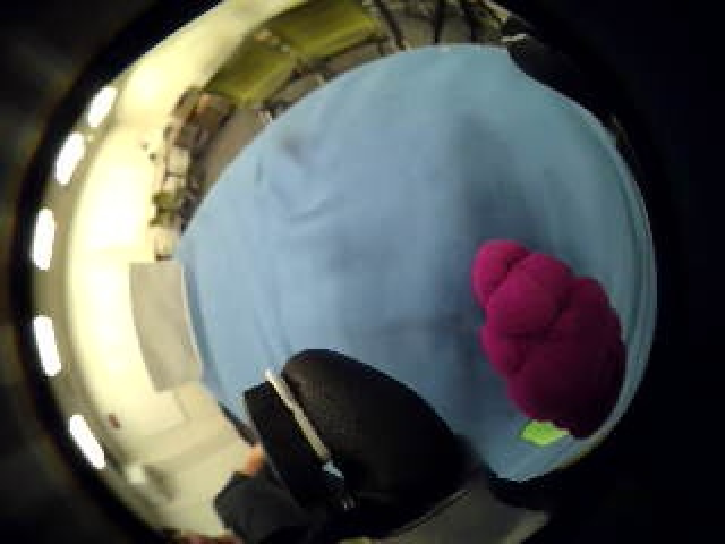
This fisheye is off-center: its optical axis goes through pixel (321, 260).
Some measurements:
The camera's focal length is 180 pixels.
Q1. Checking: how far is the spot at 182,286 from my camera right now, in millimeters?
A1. 383 millimeters, roughly.

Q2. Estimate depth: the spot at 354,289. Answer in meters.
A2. 0.14 meters from the camera.

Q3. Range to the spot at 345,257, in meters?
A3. 0.14 meters.

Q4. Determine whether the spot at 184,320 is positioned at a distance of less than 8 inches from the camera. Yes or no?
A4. no

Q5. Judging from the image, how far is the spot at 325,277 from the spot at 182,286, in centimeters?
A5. roughly 44 centimeters

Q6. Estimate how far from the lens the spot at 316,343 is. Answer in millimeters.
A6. The camera is 158 millimeters from the spot at 316,343.

